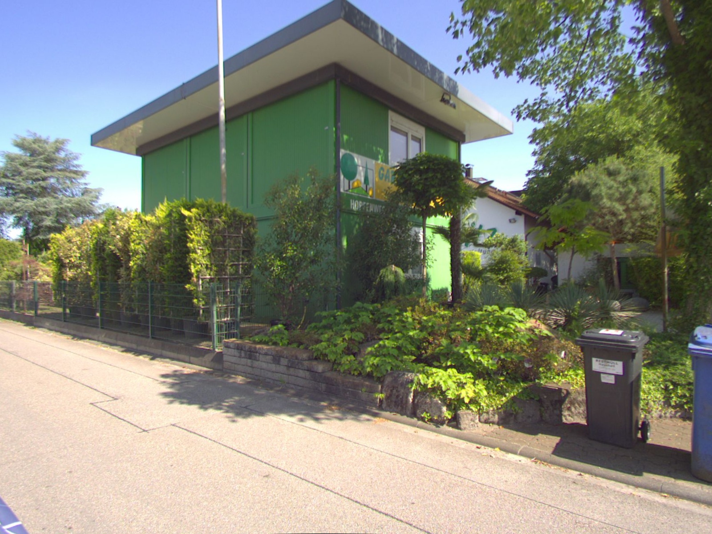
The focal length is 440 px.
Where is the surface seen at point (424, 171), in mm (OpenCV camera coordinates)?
(1498, -2035, 9855)

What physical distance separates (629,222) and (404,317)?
14.8m

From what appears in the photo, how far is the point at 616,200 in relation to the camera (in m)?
17.0

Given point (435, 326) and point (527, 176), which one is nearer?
point (435, 326)

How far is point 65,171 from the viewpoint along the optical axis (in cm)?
5225

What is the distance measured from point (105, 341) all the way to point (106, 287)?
4.52 feet

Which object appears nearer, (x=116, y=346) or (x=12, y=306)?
(x=116, y=346)

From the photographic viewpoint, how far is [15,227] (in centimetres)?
4612

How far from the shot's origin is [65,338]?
10.8 m

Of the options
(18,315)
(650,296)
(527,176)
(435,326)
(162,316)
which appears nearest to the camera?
(435,326)

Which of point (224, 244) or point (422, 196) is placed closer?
point (224, 244)

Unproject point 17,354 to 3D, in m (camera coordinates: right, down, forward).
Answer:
(-6.74, 1.70, 8.45)

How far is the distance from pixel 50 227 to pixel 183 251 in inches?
1925

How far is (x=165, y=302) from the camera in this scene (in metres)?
8.61

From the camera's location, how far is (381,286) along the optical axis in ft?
30.4

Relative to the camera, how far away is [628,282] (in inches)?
784

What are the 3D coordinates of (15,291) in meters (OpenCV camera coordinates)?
(-11.67, 0.81, 14.52)

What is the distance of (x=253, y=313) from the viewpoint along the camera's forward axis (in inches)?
324

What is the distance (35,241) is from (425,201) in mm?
55642

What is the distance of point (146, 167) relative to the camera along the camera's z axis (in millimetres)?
14944

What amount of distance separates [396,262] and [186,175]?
782cm

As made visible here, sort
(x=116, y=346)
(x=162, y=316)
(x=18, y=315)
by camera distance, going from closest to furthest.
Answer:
(x=162, y=316) → (x=116, y=346) → (x=18, y=315)

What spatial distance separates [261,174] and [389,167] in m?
3.21
